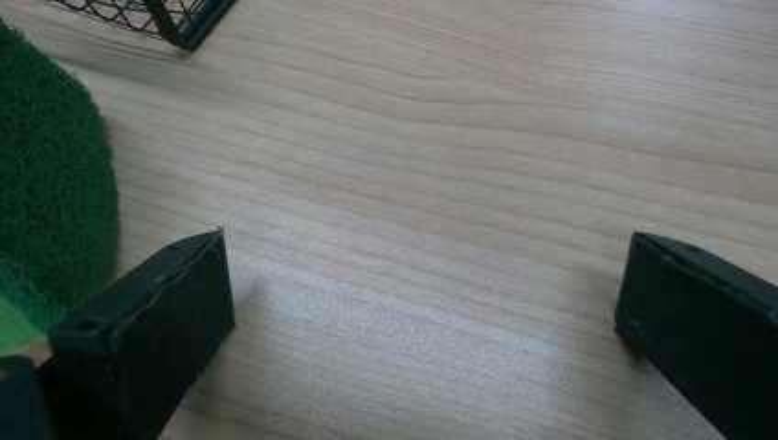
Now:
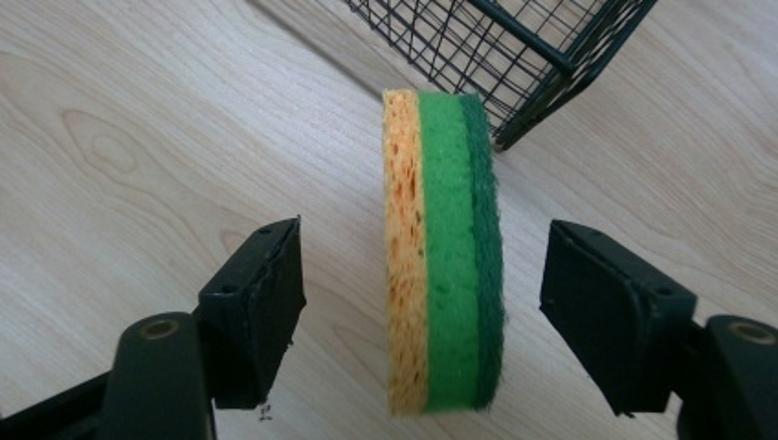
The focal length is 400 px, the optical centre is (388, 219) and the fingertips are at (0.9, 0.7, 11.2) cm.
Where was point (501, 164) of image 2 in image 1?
[189, 68]
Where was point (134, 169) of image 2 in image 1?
out of view
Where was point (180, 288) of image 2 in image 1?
out of view
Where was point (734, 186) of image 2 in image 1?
[501, 11]
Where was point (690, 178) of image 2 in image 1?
[445, 18]
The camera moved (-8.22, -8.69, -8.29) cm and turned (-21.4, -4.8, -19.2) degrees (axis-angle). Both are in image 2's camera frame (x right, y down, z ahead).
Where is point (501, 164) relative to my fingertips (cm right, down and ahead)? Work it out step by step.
Same point in image 1: (189, 68)
Lens distortion: small
Without the rotation = (189, 68) rotated by (21.4, 4.8, 19.2) degrees = (282, -203)
Shift in y = -203 - 164 = -367 px
Pixels from centre = -203 - 219 = -422 px
Depth = (focal length * move down - pixels from centre * move ahead) / shift = (400 * (-8.69) - (-422) * (-8.29)) / (-367) = (-3476 - 3498.38) / (-367) = -6974.38 / (-367) = 19.0 cm
Right of the camera = (x - centre x) * depth / focal length = (501 - 388) * 19.0 / 400 = 5.4 cm
Down from the camera = (y - centre y) * depth / focal length = (164 - 219) * 19.0 / 400 = -2.6 cm
From the fingertips = (right, down, depth) - fingertips = (5.4, -2.6, 19.0) - (0.9, 0.7, 11.2) = (4.5, -3.3, 7.8) cm
Between the fingers? no
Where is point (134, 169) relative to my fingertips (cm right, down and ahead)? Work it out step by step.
Same point in image 1: out of view, so can't triangulate
Depth: about 18.8 cm
Right of the camera = (x - centre x) * depth / focal length = (134 - 388) * 18.8 / 400 = -11.9 cm
Down from the camera = (y - centre y) * depth / focal length = (169 - 219) * 18.8 / 400 = -2.4 cm
From the fingertips = (right, down, depth) - fingertips = (-11.9, -2.4, 18.8) - (0.9, 0.7, 11.2) = (-12.8, -3.1, 7.6) cm
Between the fingers? no
